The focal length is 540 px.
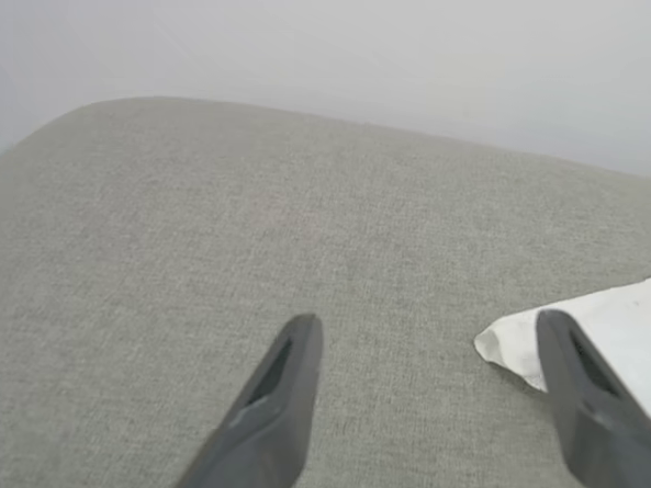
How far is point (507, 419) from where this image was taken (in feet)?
0.688

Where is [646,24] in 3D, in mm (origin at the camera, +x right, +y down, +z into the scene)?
(305, -214, 471)

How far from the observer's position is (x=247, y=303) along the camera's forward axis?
0.267 m

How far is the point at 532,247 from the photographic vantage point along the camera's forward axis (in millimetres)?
297

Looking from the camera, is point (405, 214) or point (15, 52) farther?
point (15, 52)

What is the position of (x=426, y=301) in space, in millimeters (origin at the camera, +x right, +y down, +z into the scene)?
(49, 28, 262)

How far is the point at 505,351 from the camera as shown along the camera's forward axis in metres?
0.221

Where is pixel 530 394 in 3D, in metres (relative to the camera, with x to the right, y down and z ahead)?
(0.086, 0.064, 0.218)

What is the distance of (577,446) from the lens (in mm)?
75

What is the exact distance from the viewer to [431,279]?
276 millimetres

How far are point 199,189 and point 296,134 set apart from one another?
0.099 m

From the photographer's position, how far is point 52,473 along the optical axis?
0.210 m

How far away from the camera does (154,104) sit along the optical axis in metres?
0.458

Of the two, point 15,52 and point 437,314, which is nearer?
point 437,314

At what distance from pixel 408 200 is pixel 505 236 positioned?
6.6cm

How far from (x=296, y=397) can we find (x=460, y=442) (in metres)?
0.142

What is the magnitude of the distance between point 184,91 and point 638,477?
618mm

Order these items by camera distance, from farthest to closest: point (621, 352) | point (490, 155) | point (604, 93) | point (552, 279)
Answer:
point (604, 93), point (490, 155), point (552, 279), point (621, 352)

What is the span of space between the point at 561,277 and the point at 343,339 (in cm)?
12.4

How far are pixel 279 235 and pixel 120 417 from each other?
0.405 feet

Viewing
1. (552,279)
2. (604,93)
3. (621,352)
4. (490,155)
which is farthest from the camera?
(604,93)

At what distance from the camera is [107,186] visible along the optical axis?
1.177 feet

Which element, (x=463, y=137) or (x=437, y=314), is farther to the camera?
(x=463, y=137)
